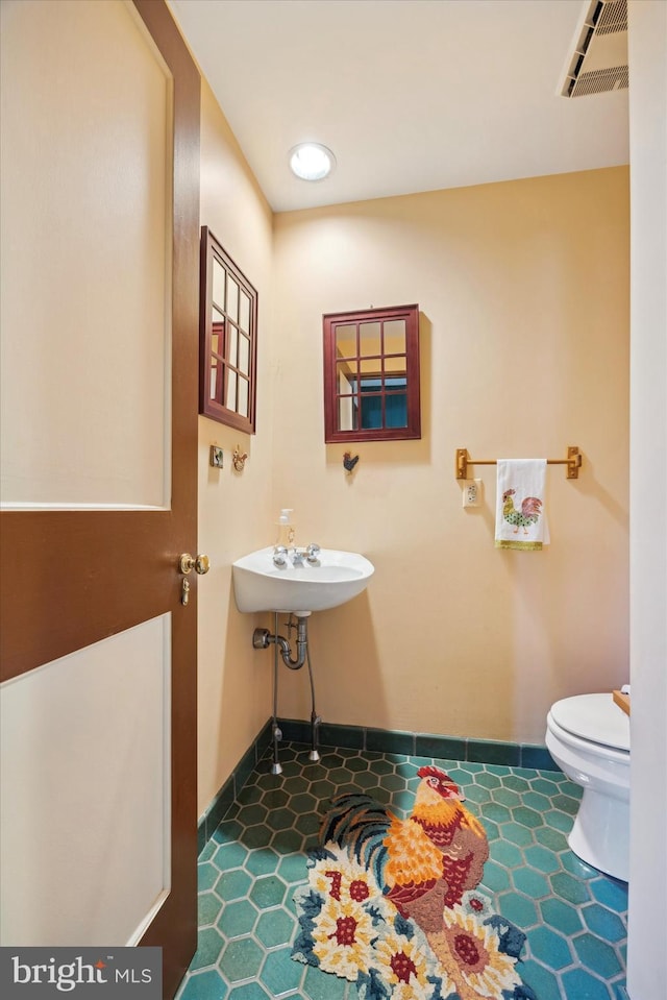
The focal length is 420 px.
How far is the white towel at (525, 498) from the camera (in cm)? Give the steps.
Opposite edges: (521, 459), (521, 549)
Real size ≈ 37.4 cm
Apparent size = 549 − 459 = 90 px
Depth = focal length × real size ÷ apparent size = 420 × 37.4 ÷ 90 = 174.5 cm
